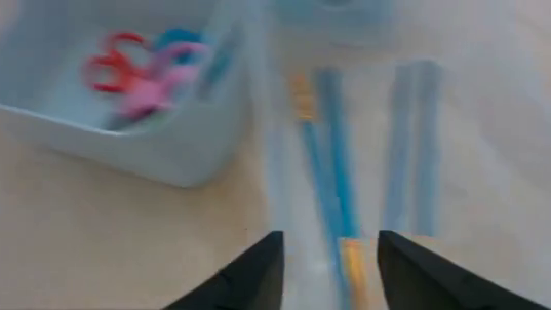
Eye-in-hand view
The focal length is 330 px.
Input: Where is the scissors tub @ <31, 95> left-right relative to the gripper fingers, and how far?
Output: 22.6 centimeters to the left.
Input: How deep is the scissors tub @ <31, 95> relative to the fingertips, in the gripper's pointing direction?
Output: 17.6 centimeters.
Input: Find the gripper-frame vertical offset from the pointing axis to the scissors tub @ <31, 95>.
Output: 3.2 centimeters up.
